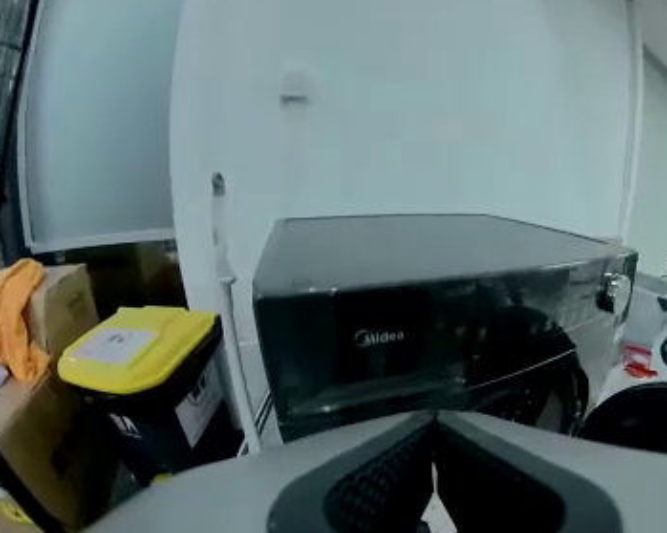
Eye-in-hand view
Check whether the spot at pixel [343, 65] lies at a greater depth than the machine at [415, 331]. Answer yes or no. Yes
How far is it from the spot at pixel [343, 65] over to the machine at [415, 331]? 920 millimeters
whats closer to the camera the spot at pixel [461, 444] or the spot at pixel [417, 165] The spot at pixel [461, 444]
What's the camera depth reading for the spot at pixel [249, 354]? 864 millimeters
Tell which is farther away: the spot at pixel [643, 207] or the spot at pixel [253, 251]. The spot at pixel [643, 207]
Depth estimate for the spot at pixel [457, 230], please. 493 millimeters
